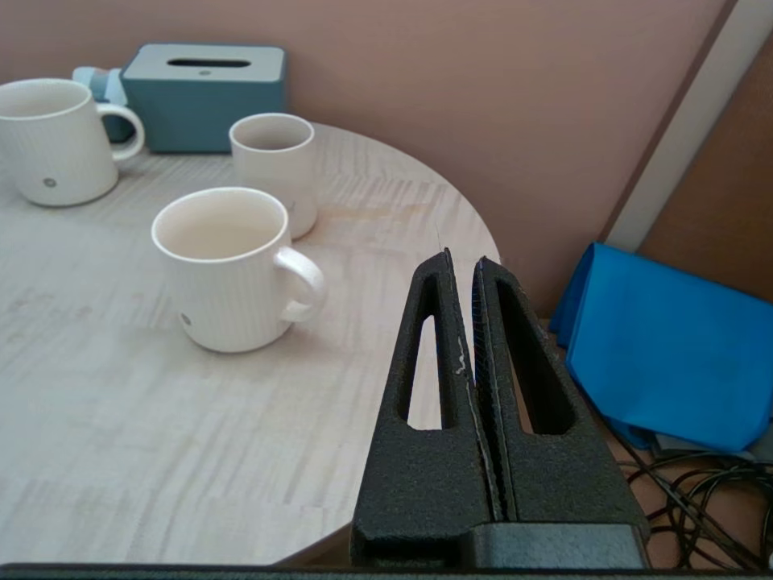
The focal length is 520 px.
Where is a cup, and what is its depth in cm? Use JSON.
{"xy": [228, 298], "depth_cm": 34.4}
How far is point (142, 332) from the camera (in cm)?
40.3
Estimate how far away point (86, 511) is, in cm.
30.0
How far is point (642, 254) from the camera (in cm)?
78.2
